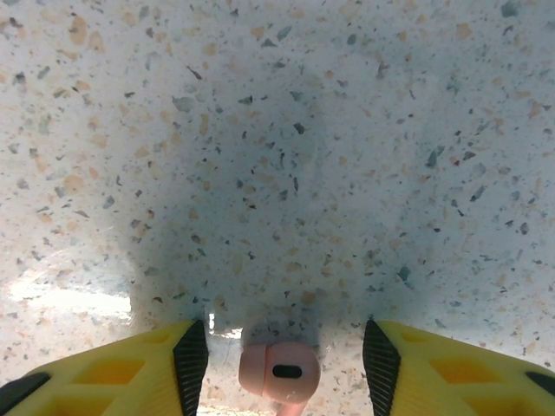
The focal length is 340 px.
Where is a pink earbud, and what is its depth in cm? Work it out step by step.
Pixel: (279, 373)
Opposite edges: (239, 378), (319, 378)
Span in pixels = 319 - 239 = 80 px
Physical span ≈ 2.1 cm
Depth = focal length · physical span / span in pixels = 340 · 2.1 / 80 = 8.9 cm
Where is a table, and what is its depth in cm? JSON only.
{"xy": [286, 156], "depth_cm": 8.2}
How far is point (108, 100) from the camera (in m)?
0.08
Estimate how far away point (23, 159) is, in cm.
7.8
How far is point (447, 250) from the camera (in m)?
0.09
